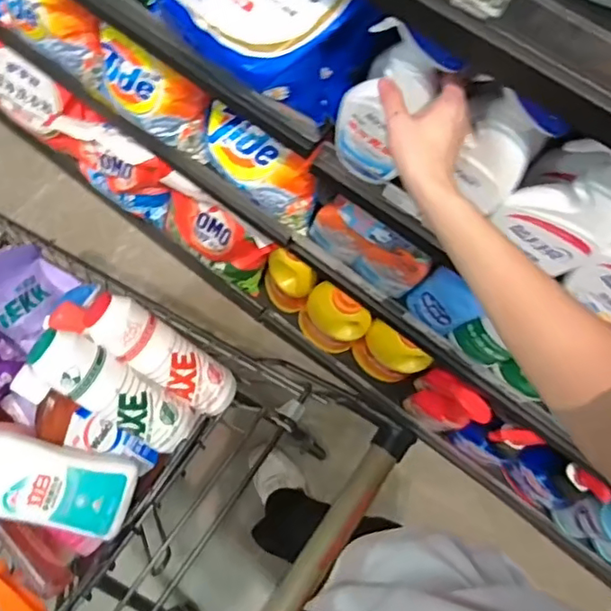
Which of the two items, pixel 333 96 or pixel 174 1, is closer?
pixel 174 1

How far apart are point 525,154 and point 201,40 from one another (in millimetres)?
350

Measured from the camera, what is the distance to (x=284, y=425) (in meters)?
0.586

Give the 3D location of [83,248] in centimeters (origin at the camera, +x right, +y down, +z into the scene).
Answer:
(-62.5, -15.9, 152.0)

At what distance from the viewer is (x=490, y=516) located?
4.549 ft

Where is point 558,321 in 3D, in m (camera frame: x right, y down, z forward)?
(0.174, 0.010, 0.423)

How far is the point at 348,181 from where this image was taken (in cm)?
71.0

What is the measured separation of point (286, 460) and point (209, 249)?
51.5 cm

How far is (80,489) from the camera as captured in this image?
0.663 meters

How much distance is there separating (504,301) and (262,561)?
1098mm

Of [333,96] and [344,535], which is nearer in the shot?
[344,535]

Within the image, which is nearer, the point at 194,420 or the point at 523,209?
the point at 523,209

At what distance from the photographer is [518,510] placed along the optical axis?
1.296m

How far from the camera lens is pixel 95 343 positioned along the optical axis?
66.3 centimetres

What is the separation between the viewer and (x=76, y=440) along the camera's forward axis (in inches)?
27.38

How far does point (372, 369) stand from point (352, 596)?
737mm

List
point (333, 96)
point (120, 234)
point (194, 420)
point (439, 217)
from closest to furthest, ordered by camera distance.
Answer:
1. point (439, 217)
2. point (333, 96)
3. point (194, 420)
4. point (120, 234)

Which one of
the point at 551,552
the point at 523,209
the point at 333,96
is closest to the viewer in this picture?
the point at 523,209

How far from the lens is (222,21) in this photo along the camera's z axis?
55.4cm

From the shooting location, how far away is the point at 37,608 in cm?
66.2

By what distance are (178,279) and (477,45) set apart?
114.7cm

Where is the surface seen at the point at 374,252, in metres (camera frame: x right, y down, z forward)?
(0.102, -0.083, 0.882)

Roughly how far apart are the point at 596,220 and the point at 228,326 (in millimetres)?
1088
